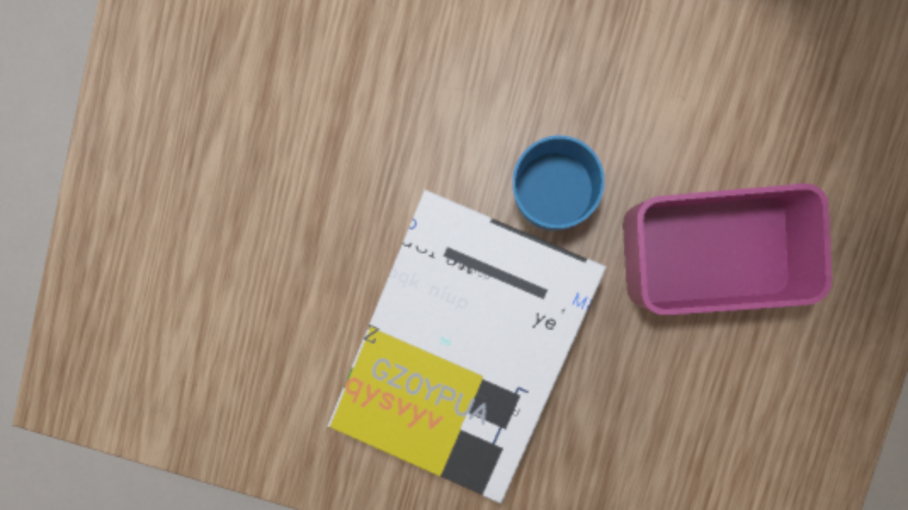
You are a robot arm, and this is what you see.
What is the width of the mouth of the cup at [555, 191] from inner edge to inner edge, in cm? 5.1 centimetres
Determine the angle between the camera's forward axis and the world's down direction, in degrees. 6 degrees
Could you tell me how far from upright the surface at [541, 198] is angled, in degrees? 90 degrees
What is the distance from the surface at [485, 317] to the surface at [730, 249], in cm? 17.6 centimetres
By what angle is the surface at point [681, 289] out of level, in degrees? 1 degree
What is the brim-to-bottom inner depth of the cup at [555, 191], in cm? 4.9 centimetres
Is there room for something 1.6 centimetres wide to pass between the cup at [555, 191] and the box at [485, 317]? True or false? false
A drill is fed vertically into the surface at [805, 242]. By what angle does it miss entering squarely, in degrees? 90 degrees
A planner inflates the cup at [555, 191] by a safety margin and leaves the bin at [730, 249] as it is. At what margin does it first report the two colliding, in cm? 2.3 centimetres
